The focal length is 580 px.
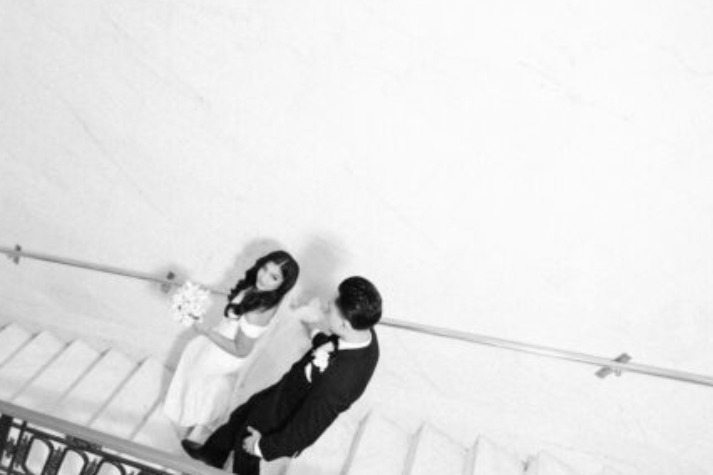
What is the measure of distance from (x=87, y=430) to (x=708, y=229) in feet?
11.3

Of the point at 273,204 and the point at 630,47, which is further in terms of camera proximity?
the point at 273,204

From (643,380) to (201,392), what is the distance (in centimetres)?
285

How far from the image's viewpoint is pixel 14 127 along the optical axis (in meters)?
4.31

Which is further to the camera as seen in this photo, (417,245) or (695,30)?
(417,245)

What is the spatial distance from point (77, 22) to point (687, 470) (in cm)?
498

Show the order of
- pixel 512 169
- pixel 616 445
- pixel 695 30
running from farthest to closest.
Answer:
pixel 616 445 > pixel 512 169 > pixel 695 30

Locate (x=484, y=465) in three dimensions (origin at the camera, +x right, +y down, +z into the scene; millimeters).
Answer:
(930, 1691, 4249)

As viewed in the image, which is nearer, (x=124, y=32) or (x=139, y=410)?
(x=124, y=32)

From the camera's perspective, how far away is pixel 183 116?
3.83m

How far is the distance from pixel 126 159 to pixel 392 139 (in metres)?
1.98

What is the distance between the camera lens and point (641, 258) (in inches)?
135

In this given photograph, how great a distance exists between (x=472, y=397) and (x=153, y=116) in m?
3.03

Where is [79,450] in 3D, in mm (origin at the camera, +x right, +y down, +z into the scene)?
(-1717, 1319, 3282)

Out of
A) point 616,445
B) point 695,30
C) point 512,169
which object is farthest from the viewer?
point 616,445

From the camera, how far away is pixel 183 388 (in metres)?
3.84

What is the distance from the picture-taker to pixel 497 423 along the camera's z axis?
4.34 metres

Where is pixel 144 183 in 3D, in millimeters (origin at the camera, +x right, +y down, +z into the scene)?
(-1571, -399, 4170)

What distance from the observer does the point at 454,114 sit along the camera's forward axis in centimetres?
336

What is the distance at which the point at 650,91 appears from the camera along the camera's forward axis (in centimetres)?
304

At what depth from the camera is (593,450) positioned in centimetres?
425

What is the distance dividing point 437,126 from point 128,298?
3025mm

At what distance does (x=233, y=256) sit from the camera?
4197 millimetres
